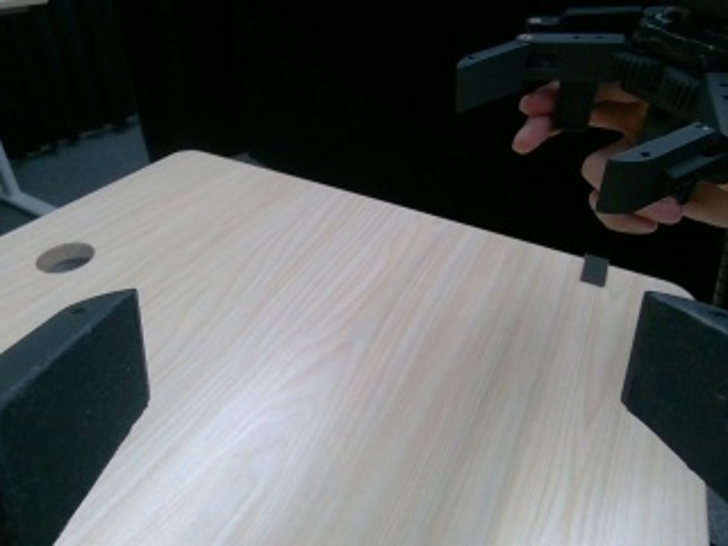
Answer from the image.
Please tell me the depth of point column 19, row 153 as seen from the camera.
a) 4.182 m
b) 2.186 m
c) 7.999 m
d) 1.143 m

b

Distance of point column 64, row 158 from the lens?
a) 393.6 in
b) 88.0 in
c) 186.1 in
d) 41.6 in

b

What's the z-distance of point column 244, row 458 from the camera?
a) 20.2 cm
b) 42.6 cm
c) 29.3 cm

c

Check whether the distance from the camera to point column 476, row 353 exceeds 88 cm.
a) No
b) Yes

a

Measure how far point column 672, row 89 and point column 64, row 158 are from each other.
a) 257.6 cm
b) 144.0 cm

a

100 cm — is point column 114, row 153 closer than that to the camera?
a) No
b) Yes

a

